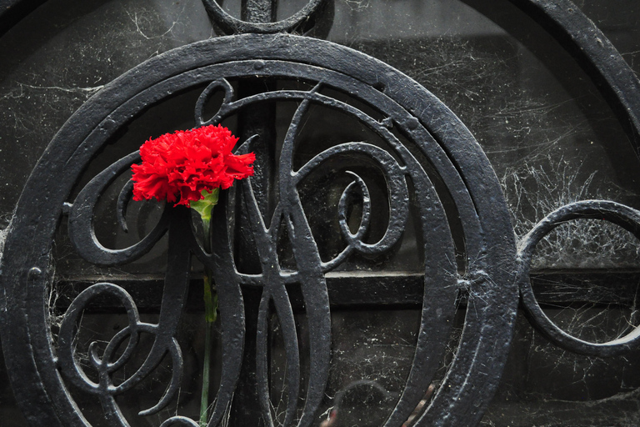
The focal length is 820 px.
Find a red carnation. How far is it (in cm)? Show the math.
Position in the image: (189, 164)
Opposite edges: (132, 178), (252, 153)
Size in the image = √((252 − 132)² + (178 − 153)²) = 123 px
Real size ≈ 7.0 cm
Distance = focal length × real size / size in the image = 820 × 7.0 / 123 = 46.7 cm
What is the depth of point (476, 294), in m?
0.50
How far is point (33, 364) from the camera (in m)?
0.51
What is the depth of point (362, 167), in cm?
54.1
